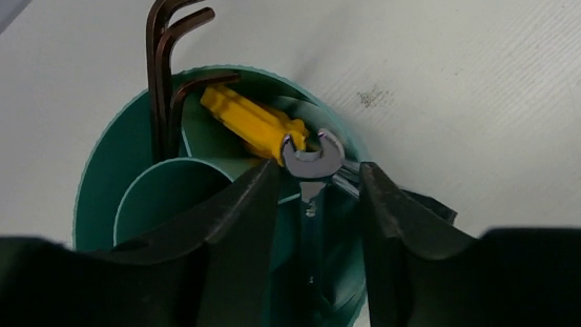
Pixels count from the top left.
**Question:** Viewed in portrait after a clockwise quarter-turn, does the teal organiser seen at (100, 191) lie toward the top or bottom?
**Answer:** Top

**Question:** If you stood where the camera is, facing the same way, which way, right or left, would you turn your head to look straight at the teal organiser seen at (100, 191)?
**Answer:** Left

